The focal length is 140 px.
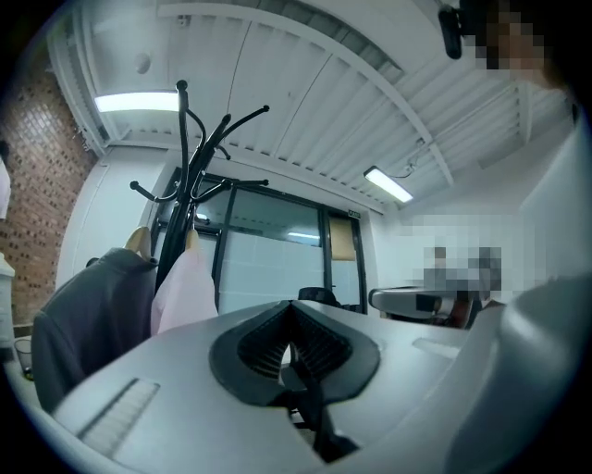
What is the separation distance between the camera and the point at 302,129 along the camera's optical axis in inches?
57.98

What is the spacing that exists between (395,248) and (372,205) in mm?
1070

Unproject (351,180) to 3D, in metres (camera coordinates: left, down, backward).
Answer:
(-1.080, -0.999, -2.304)

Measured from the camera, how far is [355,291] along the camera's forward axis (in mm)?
2404

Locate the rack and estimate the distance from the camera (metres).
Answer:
(187,177), 0.245 metres

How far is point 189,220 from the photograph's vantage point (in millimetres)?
249

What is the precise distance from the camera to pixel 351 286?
7.883 feet

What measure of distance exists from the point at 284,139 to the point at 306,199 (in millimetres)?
1119

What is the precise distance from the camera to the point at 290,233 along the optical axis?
2255 mm

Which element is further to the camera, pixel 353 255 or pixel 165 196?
pixel 353 255

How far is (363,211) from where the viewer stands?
110.60 inches

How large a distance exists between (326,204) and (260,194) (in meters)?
1.251

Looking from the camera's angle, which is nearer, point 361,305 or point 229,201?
point 229,201

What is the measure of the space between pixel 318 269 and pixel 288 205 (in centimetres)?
120.6

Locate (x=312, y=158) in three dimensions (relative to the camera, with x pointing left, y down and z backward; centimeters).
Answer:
(-30.3, -115.0, -192.6)

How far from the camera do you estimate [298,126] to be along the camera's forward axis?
1439 mm

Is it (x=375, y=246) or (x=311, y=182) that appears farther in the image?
(x=375, y=246)

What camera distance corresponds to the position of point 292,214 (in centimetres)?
238.7
